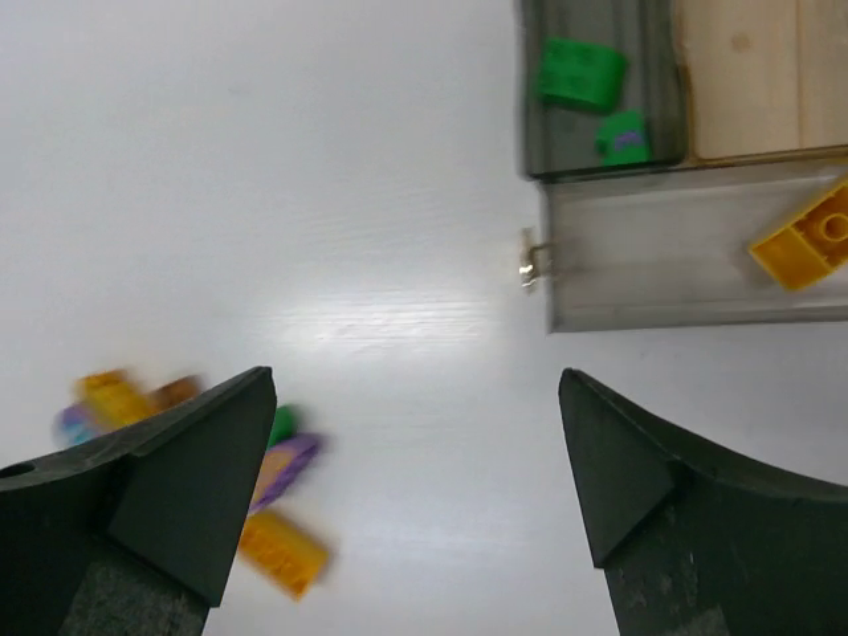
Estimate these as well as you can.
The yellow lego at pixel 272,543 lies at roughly 15 in from the camera.
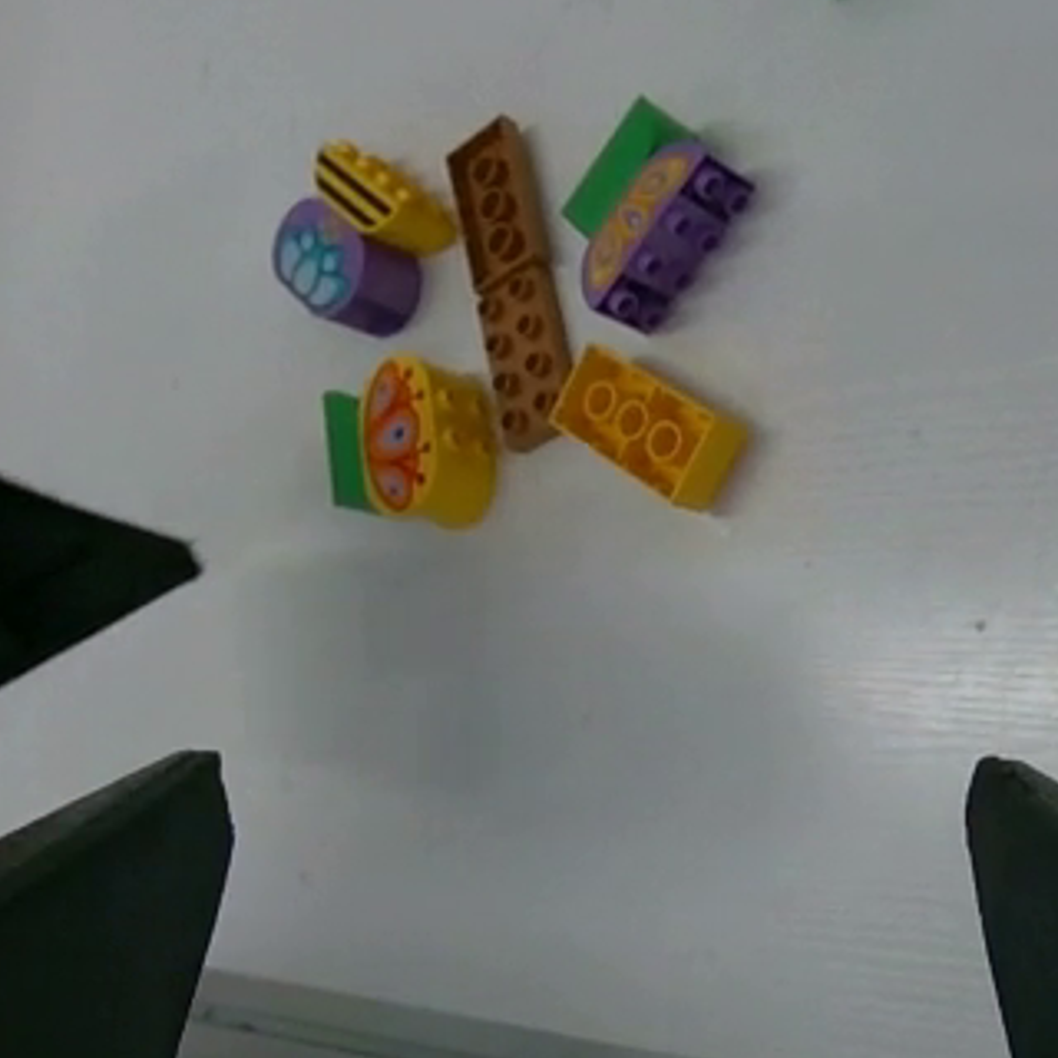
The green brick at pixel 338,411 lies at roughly 20 in from the camera.
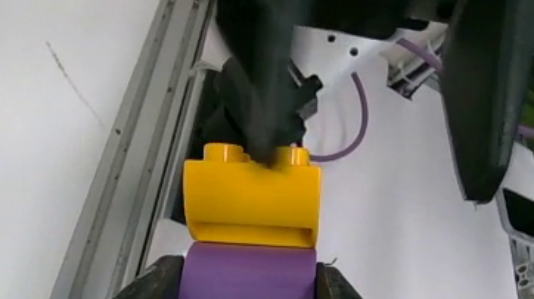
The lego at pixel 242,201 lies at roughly 5 in from the camera.
